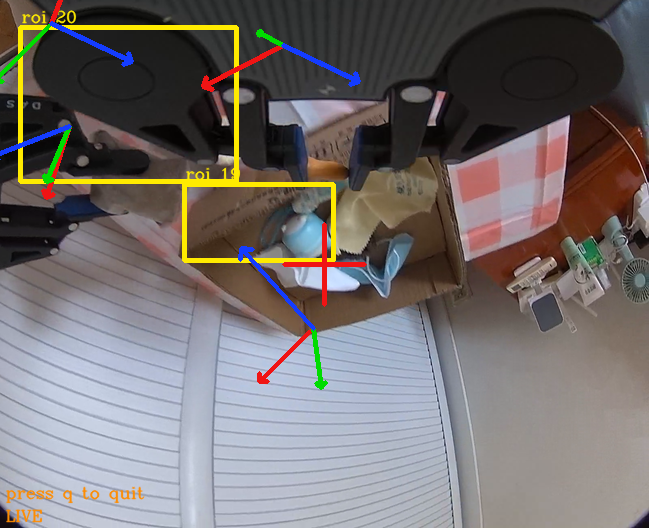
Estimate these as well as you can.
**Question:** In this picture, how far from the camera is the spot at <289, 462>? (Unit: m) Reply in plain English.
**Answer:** Roughly 0.447 m from the viewpoint.

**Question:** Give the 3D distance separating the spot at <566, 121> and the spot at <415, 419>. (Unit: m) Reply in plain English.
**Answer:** My estimate is 0.768 m.

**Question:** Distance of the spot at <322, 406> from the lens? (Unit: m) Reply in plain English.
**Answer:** Its depth is about 0.566 m.

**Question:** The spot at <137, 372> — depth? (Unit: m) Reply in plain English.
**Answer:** The camera is 0.345 m from the spot at <137, 372>.

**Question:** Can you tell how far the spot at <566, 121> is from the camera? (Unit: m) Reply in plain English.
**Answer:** 0.248 m, roughly.

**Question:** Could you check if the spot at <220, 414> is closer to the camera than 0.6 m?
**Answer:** yes

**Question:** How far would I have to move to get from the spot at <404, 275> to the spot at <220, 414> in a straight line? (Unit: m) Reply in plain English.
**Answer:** I get 0.367 m.

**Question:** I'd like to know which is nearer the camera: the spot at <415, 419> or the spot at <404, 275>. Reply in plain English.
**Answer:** The closer one is the spot at <404, 275>.

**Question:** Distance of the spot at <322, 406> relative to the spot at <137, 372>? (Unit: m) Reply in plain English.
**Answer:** Somewhere around 0.369 m.

